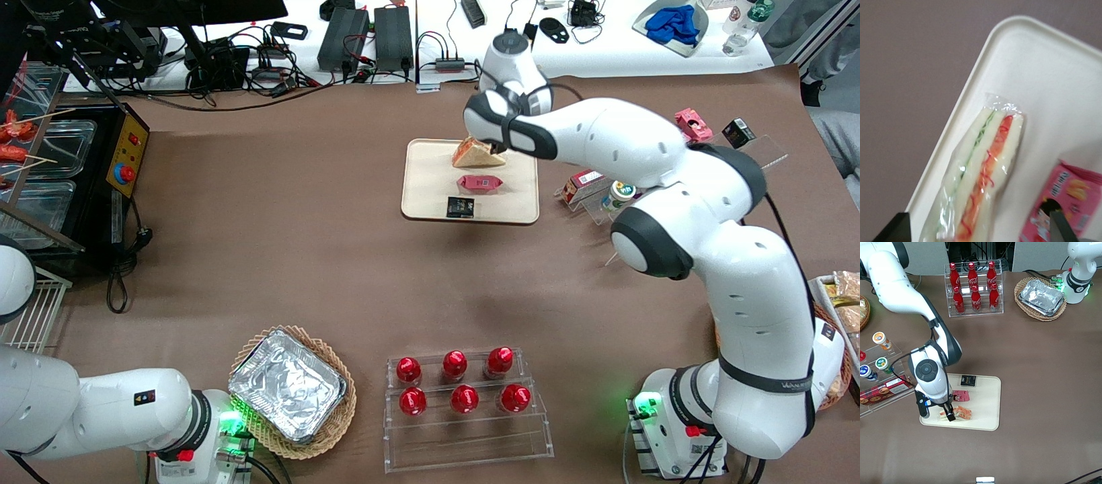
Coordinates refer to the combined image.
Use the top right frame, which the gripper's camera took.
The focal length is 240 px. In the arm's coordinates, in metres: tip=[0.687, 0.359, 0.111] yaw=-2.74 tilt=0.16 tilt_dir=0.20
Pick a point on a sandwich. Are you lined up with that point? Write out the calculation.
Sandwich: at (976, 184)
Where the gripper would land: (994, 191)
Error right in the picture: about -0.013 m
Error up in the picture: about 0.007 m
Picture right, in the arm's axes = (cos(yaw), sin(yaw)) = (cos(-2.74), sin(-2.74)) = (-0.920, -0.391)
Picture up, in the arm's axes = (-sin(yaw), cos(yaw)) = (0.391, -0.920)
Move = error right * picture right + error up * picture up = -0.013 * (-0.920, -0.391) + 0.007 * (0.391, -0.920) = (0.015, -0.001) m
Goal = tip + move = (0.687, 0.359) + (0.015, -0.001) = (0.702, 0.358) m
Length of the move = sqrt(0.015^2 + (-0.001)^2) = 0.015 m
Lined up (within 0.02 m)? 0.015 < 0.02, so yes
